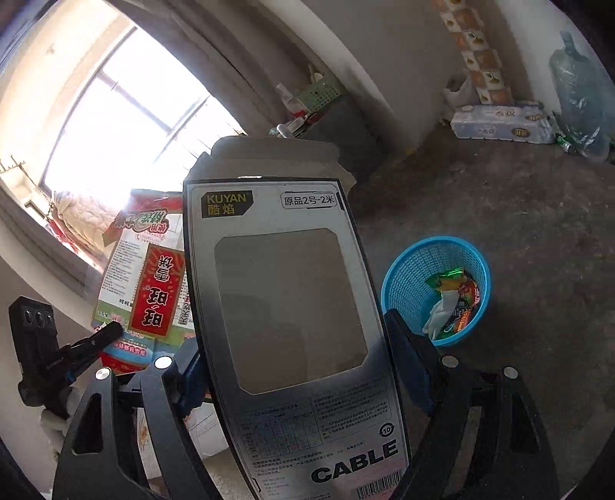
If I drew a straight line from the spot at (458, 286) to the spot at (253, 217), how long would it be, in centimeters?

distance from the spot at (458, 286) to the spot at (253, 217) is roughly 57.2 cm

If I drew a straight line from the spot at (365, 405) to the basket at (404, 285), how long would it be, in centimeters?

distance from the spot at (365, 405) to the basket at (404, 285) is roughly 51.6 cm

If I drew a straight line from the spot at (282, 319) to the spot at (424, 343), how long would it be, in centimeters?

distance from the spot at (282, 319) to the spot at (424, 343) is roughly 5.8 cm

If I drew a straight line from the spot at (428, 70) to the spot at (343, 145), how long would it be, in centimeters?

distance from the spot at (428, 70) to the spot at (343, 145) is roughly 64.9 cm

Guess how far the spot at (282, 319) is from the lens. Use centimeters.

The depth of the spot at (282, 319) is 8.7 cm.

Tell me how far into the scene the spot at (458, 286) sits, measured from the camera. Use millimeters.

From the lens, the spot at (458, 286) is about 494 mm away.

